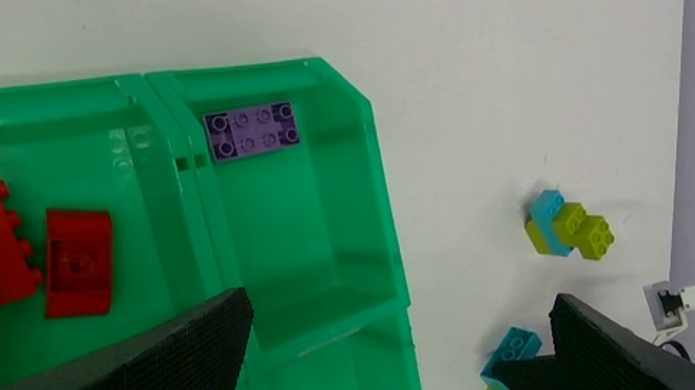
As pictured, is the purple brick at x=254, y=129 to the left or the right of the gripper fingers?
left

Is the red bricks at x=76, y=261 horizontally offset to the right of the gripper? Return a boolean.
False

Up or down in the image: which way must the tray at x=401, y=317 move to reach the purple brick at x=254, y=129?
up

